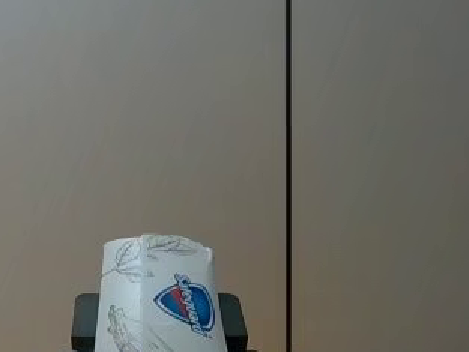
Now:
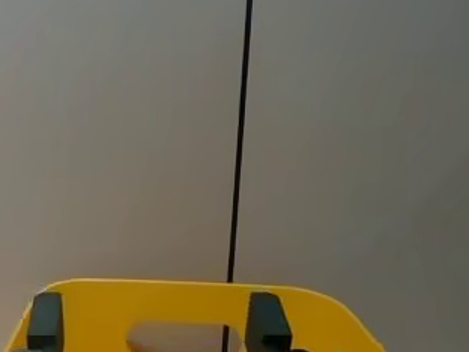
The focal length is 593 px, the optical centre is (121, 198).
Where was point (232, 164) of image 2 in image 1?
[282, 290]
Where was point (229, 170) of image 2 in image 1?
[279, 296]
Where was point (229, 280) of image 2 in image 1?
out of view
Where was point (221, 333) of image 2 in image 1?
out of view
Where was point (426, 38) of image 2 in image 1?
[459, 168]
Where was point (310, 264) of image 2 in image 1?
out of view
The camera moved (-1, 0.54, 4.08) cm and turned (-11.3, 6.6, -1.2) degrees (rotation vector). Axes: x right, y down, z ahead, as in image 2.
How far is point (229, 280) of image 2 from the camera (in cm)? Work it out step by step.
In image 1: out of view, so can't triangulate
Depth by eye ~ 43.1 cm
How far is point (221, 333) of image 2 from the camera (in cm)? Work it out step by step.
In image 1: out of view, so can't triangulate
Depth by eye ~ 43.9 cm
